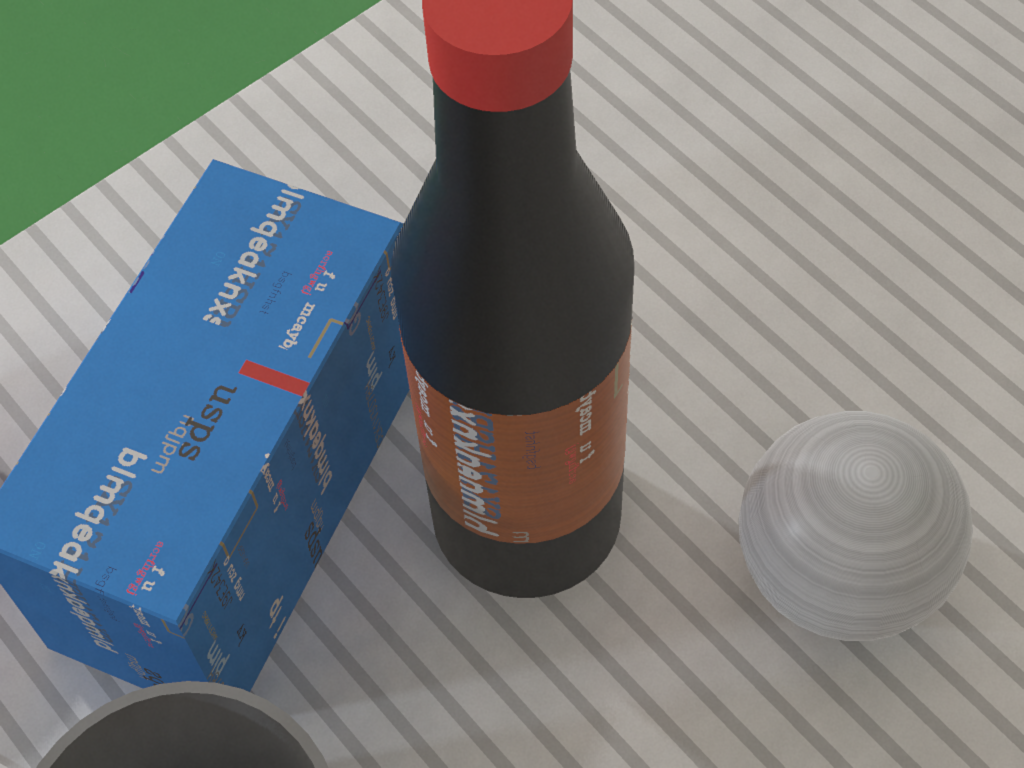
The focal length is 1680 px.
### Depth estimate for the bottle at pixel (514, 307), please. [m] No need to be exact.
0.39

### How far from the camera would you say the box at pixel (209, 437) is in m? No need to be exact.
0.46

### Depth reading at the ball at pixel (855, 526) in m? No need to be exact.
0.46

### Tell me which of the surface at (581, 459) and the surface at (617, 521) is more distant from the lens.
surface at (617, 521)

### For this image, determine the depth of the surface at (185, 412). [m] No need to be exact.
0.46

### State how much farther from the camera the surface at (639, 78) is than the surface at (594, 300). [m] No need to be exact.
0.23

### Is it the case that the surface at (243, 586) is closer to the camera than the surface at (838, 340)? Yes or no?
yes

